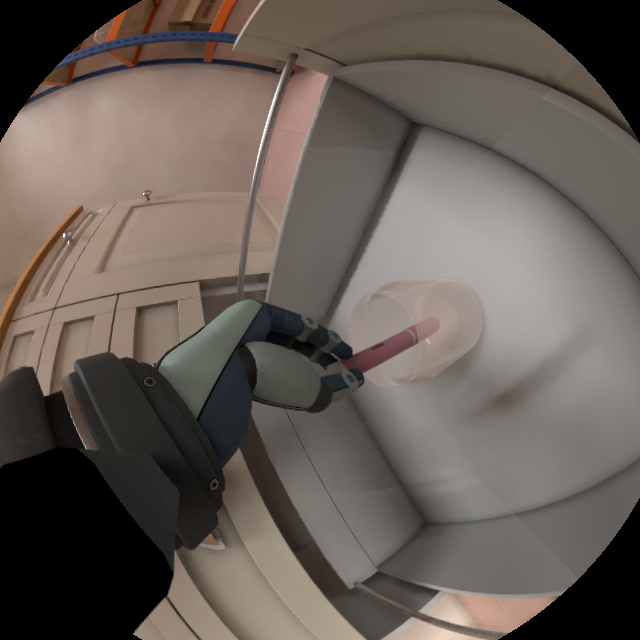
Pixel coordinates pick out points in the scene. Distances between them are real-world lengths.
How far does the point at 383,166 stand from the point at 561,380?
13.77 inches

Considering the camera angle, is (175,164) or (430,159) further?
(175,164)

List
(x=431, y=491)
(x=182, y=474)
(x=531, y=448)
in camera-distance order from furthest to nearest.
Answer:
(x=431, y=491), (x=531, y=448), (x=182, y=474)

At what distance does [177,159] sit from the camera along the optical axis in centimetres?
85.3

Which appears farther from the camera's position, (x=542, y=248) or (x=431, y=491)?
(x=431, y=491)

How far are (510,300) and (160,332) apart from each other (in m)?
0.42

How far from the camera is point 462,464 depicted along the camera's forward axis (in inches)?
8.97

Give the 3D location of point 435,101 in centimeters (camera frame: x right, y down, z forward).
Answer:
(10.4, -19.6, 10.7)

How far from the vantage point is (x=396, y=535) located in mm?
253

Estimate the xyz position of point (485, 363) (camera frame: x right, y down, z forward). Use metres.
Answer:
(0.194, 0.051, 0.205)

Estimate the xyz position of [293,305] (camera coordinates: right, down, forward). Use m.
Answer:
(-0.049, -0.027, 0.407)

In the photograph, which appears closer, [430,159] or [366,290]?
[430,159]

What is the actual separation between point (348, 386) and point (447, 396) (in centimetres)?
21.9

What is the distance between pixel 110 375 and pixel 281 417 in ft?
1.26

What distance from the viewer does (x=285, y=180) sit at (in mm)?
939

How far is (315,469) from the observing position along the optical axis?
0.32 m

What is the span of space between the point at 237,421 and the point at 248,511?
0.17 metres

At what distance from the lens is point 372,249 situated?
0.34 m

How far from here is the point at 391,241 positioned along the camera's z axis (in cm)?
30.0

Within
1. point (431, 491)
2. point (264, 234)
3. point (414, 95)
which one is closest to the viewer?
point (414, 95)

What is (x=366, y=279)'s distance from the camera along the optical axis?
36.0cm

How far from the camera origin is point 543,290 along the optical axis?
13.7 centimetres

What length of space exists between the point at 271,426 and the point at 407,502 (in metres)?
0.32
